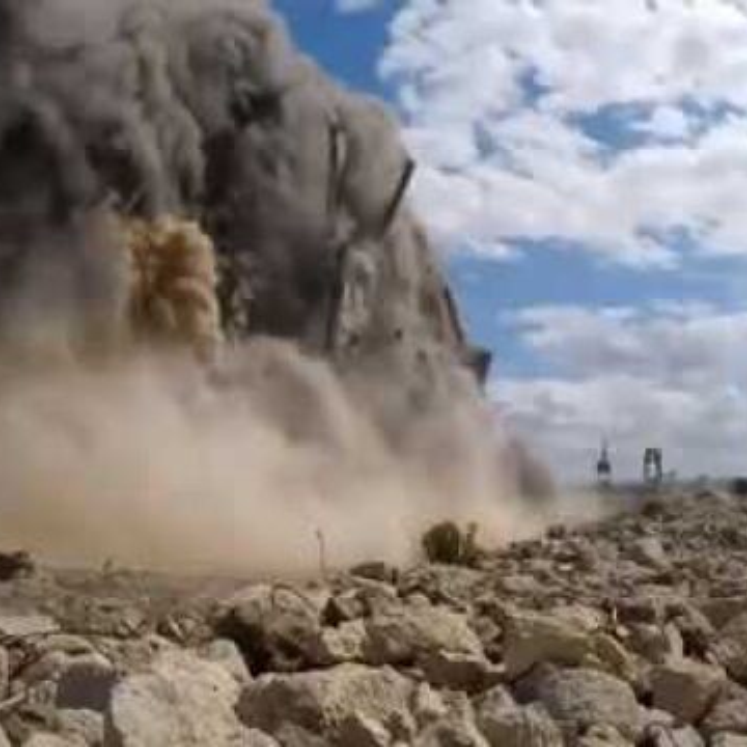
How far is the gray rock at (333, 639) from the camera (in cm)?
783.2
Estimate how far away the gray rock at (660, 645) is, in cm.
913.3
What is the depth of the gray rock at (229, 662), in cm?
758.0
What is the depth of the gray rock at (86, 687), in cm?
646.1
